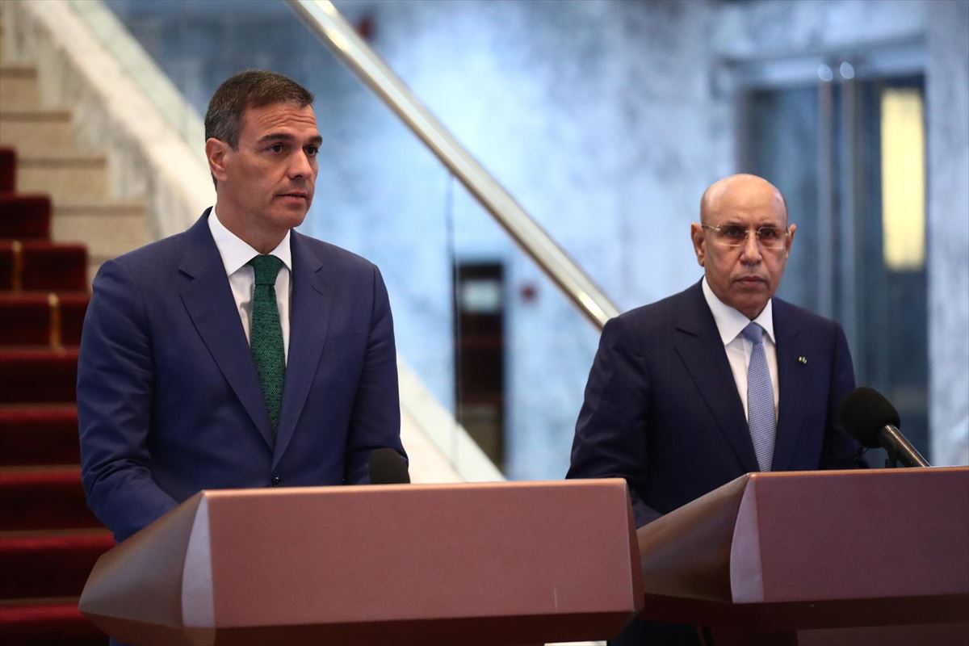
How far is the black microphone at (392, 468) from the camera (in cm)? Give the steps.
Edge pixels: (368, 466), (408, 466)
True span parallel to the image plane ≈ 5.5 cm
Apparent span = 408 − 368 = 40 px
Focal length ≈ 3940 px
Depth = focal length × true span ÷ apparent span = 3940 × 5.5 ÷ 40 = 541.8 cm
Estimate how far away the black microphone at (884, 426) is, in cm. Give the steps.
Edge pixels: (852, 390), (928, 466)
True span parallel to the image plane ≈ 15.9 cm
Apparent span = √((928 − 852)² + (466 − 390)²) = 107 px
Depth = focal length × true span ÷ apparent span = 3940 × 15.9 ÷ 107 = 585.5 cm
